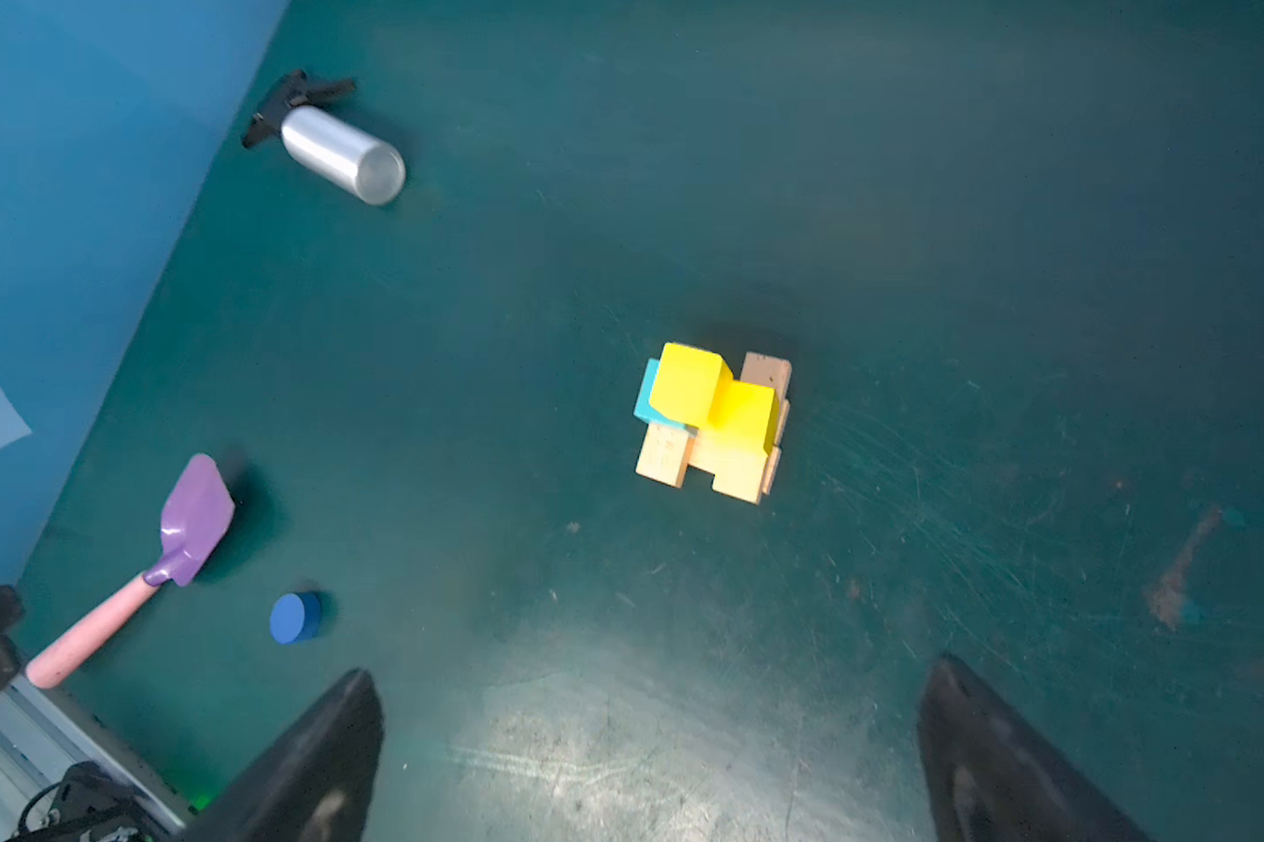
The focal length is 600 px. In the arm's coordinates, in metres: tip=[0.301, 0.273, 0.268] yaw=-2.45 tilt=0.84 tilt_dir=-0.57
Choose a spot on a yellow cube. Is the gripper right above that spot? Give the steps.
Yellow cube: at (691, 381)
Spot straight below the gripper: (780, 606)
Offset right in the image ≈ -0.024 m
Offset up in the image ≈ 0.098 m
Image right, in the arm's axes = (cos(yaw), sin(yaw)) = (cos(-2.45), sin(-2.45)) = (-0.770, -0.638)
Image up, in the arm's axes = (-sin(yaw), cos(yaw)) = (0.638, -0.770)
Move = offset right × image right + offset up × image up = -0.024 × (-0.770, -0.638) + 0.098 × (0.638, -0.770) = (0.081, -0.060) m
Goal = tip + move = (0.301, 0.273) + (0.081, -0.060) = (0.382, 0.213) m
Length of the move = √(0.081² + (-0.060)²) = 0.101 m
Lined up (within 0.02 m)? 0.101 ≥ 0.02, so no
